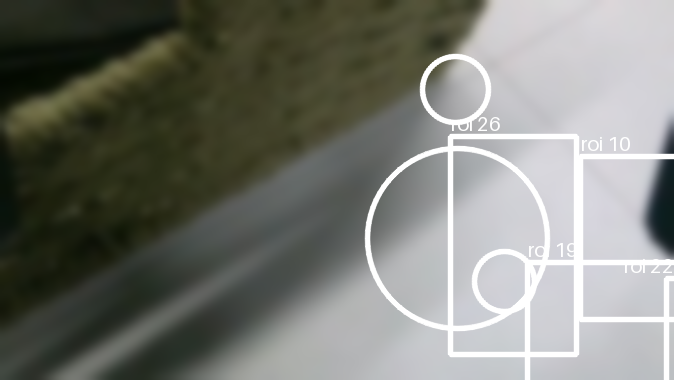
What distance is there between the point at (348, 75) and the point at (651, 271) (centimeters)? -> 10.0 cm
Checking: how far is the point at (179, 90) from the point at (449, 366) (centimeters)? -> 9.4 cm
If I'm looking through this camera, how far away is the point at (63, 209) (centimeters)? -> 12.5 cm
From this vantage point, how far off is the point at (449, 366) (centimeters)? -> 16.0 cm
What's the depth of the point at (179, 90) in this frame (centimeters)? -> 11.5 cm
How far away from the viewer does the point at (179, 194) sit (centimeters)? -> 15.2 cm
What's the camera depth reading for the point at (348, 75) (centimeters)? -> 15.9 cm
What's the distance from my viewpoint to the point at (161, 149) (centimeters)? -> 13.0 cm
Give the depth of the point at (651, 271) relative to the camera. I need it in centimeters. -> 18.3 cm
